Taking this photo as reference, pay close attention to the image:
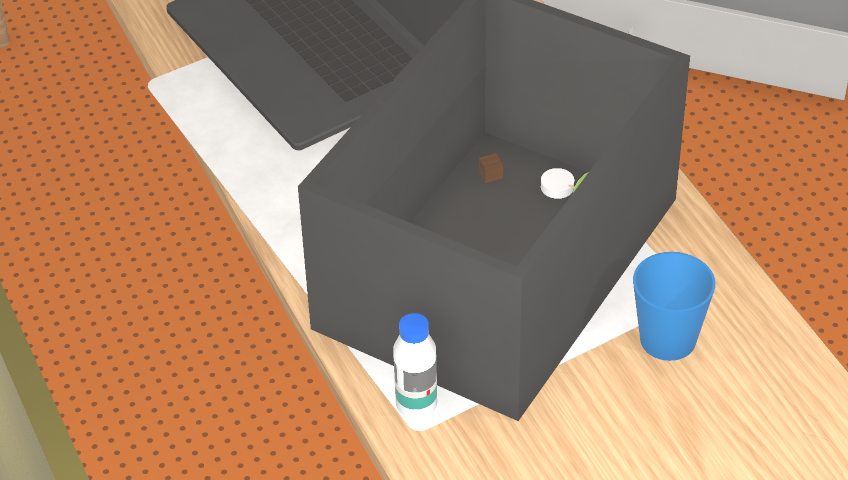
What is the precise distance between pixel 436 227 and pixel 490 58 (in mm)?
207

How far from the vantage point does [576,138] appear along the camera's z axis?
231.0cm

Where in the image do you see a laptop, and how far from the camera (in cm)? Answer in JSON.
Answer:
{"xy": [311, 54], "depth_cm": 247.9}

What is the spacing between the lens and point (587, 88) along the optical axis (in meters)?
2.247

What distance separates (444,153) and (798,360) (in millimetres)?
474

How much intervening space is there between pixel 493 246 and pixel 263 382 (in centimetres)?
77.1

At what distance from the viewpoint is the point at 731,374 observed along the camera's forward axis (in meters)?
2.122

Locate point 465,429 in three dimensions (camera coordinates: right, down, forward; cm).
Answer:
(4.3, 19.9, 207.7)

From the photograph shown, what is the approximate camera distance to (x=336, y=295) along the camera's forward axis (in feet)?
6.918

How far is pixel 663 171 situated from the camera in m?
2.219

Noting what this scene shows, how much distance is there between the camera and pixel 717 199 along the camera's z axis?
317.6 cm

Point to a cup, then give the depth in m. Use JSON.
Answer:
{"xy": [672, 292], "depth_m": 2.151}

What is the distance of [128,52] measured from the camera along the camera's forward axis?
345.5 cm

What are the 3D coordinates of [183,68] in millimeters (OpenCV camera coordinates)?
(-302, -215, 2485)

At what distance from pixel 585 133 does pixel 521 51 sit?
0.123m

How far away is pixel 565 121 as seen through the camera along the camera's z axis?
2.301m

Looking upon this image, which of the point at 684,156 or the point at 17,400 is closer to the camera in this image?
the point at 17,400

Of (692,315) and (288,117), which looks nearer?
(692,315)

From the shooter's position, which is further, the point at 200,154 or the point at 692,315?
the point at 200,154
